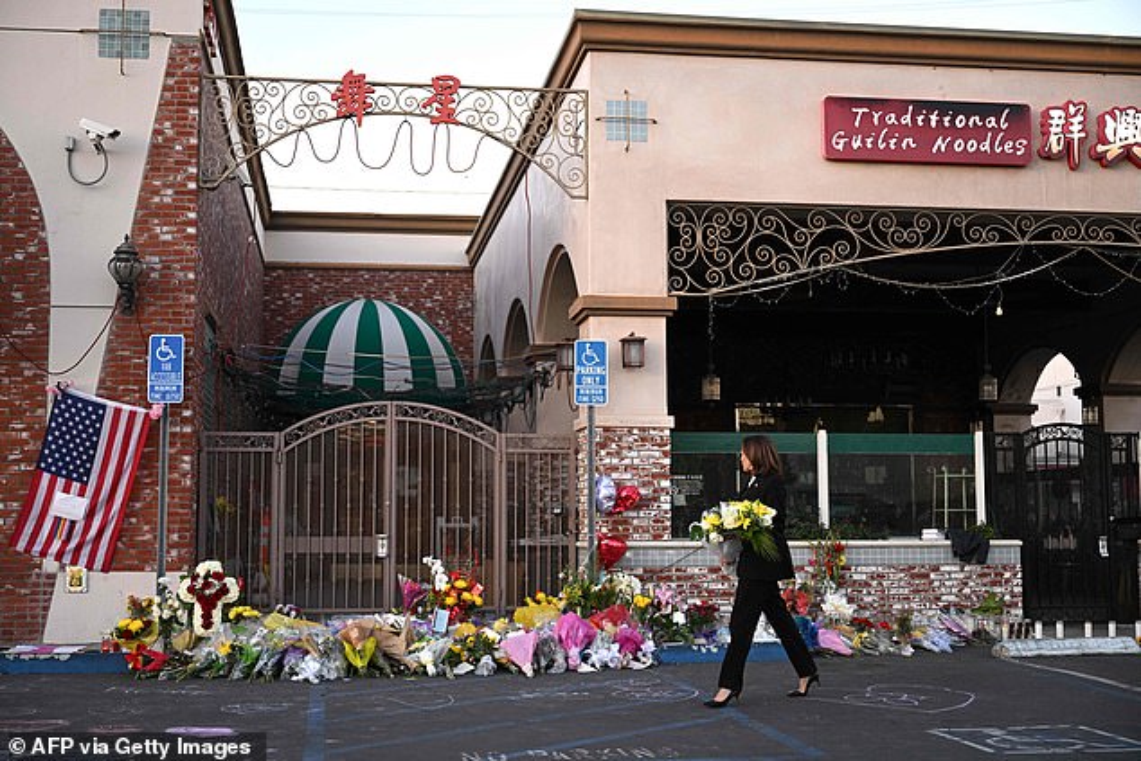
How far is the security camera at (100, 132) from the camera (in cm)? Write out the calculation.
Endpoints: (79, 121), (121, 135)
Physical size: about 41.0 cm
Apparent size = sqrt((121 - 79)^2 + (135 - 121)^2) = 44 px
Focal length: about 1360 px
Distance from the camera = focal length * physical size / apparent size = 1360 * 41.0 / 44 = 1267.3 cm
